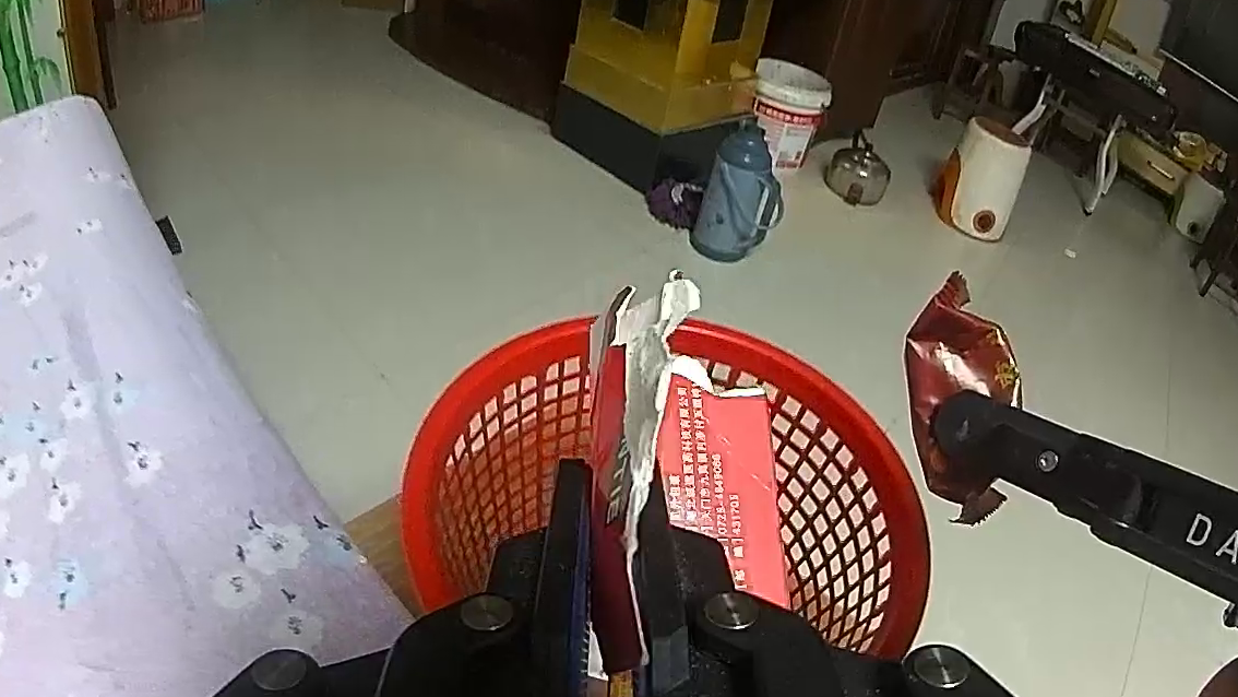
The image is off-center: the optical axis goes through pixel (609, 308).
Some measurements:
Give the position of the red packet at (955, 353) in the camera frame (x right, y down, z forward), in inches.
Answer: (3.9, 0.6, 6.9)
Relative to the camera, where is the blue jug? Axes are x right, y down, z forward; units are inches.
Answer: (13.5, -10.9, 66.5)
